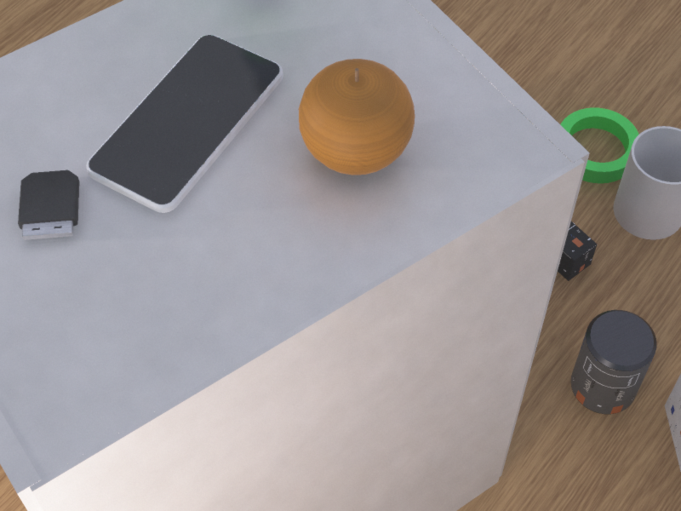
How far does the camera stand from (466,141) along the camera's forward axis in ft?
2.636

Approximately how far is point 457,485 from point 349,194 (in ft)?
1.611

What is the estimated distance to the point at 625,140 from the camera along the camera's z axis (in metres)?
1.501

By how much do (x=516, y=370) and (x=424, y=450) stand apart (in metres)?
0.108

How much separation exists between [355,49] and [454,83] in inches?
3.09

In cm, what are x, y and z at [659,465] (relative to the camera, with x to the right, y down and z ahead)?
(34.6, 22.7, 126.4)

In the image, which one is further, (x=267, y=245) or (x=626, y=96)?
(x=626, y=96)

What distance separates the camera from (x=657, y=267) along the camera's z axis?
1405 millimetres

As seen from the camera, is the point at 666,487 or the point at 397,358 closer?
the point at 397,358

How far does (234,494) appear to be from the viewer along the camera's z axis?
0.843 m

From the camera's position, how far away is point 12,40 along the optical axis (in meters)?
1.621

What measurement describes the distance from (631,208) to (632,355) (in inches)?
9.87

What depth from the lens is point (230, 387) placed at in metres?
0.718

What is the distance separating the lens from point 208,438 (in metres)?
0.751

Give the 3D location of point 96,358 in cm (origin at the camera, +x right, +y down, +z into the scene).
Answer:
(-14.9, 6.3, 71.1)

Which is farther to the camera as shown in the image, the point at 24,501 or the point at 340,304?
the point at 340,304

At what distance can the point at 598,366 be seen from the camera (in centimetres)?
122.3
